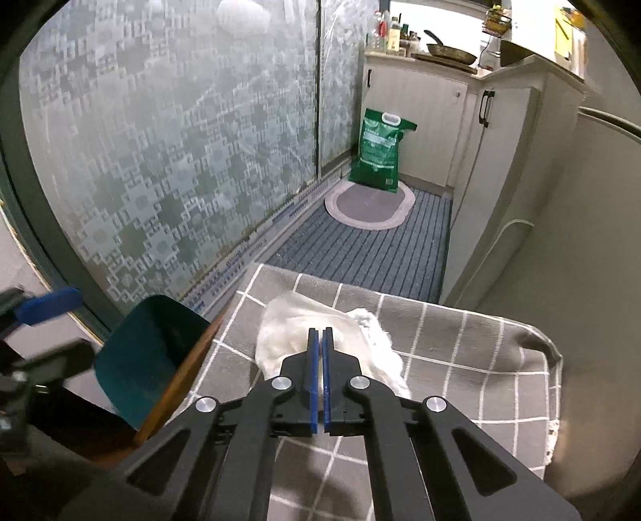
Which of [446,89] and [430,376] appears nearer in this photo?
[430,376]

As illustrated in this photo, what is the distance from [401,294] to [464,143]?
870 mm

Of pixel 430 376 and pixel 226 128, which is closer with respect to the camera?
pixel 430 376

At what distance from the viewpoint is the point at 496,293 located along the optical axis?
0.404m

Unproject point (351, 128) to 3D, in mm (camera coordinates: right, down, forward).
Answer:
(179, -808, 1226)

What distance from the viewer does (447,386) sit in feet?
0.474

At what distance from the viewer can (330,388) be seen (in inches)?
3.14

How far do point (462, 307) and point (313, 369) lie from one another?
556 mm

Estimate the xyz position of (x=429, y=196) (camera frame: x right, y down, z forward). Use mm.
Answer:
(599, -401, 1211)

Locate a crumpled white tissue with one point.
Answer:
[320, 325]

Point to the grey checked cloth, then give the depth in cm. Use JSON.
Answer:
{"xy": [460, 353], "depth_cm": 14.9}

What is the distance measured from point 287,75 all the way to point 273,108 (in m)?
0.127

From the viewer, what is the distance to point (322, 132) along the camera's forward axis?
96.9cm

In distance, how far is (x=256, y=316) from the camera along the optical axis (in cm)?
16.8

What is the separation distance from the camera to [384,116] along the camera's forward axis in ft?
3.431

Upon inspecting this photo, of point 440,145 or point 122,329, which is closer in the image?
point 122,329

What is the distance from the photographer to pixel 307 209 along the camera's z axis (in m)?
1.010

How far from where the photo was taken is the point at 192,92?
1.169 ft

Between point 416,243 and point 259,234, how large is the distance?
0.604 metres
